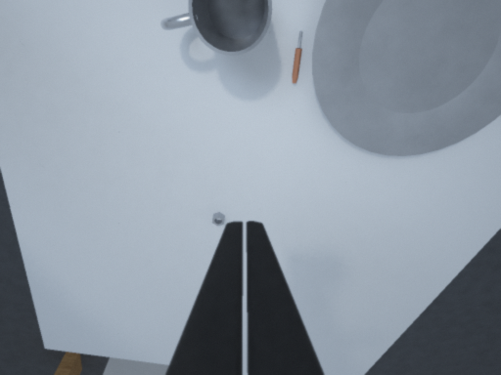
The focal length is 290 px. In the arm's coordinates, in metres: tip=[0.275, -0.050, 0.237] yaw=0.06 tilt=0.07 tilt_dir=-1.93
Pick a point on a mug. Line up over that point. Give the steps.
Mug: at (226, 23)
Going straight down, the gripper lands at: (251, 61)
Offset right in the image ≈ -0.029 m
Offset up in the image ≈ 0.040 m
Image right, in the arm's axes = (cos(yaw), sin(yaw)) = (cos(0.06), sin(0.06)) = (0.998, 0.060)
Image up, in the arm's axes = (-sin(yaw), cos(yaw)) = (-0.060, 0.998)
Move = offset right × image right + offset up × image up = -0.029 × (0.998, 0.060) + 0.040 × (-0.060, 0.998) = (-0.031, 0.038) m
Target = tip + move = (0.275, -0.050) + (-0.031, 0.038) = (0.244, -0.012) m
Distance to move = √((-0.031)² + 0.038²) = 0.049 m
Lined up before the move (within 0.02 m)? 0.049 ≥ 0.02, so no
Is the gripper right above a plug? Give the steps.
Plug: at (296, 60)
Going straight down, the gripper lands at: (251, 61)
Offset right in the image ≈ 0.053 m
Offset up in the image ≈ 0.003 m
Image right, in the arm's axes = (cos(yaw), sin(yaw)) = (cos(0.06), sin(0.06)) = (0.998, 0.060)
Image up, in the arm's axes = (-sin(yaw), cos(yaw)) = (-0.060, 0.998)
Move = offset right × image right + offset up × image up = 0.053 × (0.998, 0.060) + 0.003 × (-0.060, 0.998) = (0.053, 0.006) m
Target = tip + move = (0.275, -0.050) + (0.053, 0.006) = (0.328, -0.044) m
Distance to move = √(0.053² + 0.006²) = 0.053 m
Lined up (within 0.02 m)? 0.053 ≥ 0.02, so no
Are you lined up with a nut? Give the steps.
Nut: at (219, 216)
Going straight down, the gripper lands at: (251, 61)
Offset right in the image ≈ -0.049 m
Offset up in the image ≈ -0.229 m
Image right, in the arm's axes = (cos(yaw), sin(yaw)) = (cos(0.06), sin(0.06)) = (0.998, 0.060)
Image up, in the arm's axes = (-sin(yaw), cos(yaw)) = (-0.060, 0.998)
Move = offset right × image right + offset up × image up = -0.049 × (0.998, 0.060) + (-0.229) × (-0.060, 0.998) = (-0.035, -0.231) m
Target = tip + move = (0.275, -0.050) + (-0.035, -0.231) = (0.240, -0.281) m
Distance to move = √((-0.035)² + (-0.231)²) = 0.234 m
Lined up (within 0.02 m)? 0.234 ≥ 0.02, so no
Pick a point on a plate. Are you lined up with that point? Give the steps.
Plate: at (408, 71)
Going straight down, the gripper lands at: (251, 61)
Offset right in the image ≈ 0.189 m
Offset up in the image ≈ -0.009 m
Image right, in the arm's axes = (cos(yaw), sin(yaw)) = (cos(0.06), sin(0.06)) = (0.998, 0.060)
Image up, in the arm's axes = (-sin(yaw), cos(yaw)) = (-0.060, 0.998)
Move = offset right × image right + offset up × image up = 0.189 × (0.998, 0.060) + (-0.009) × (-0.060, 0.998) = (0.189, 0.002) m
Target = tip + move = (0.275, -0.050) + (0.189, 0.002) = (0.464, -0.048) m
Distance to move = √(0.189² + 0.002²) = 0.189 m
Lined up (within 0.02 m)? 0.189 ≥ 0.02, so no
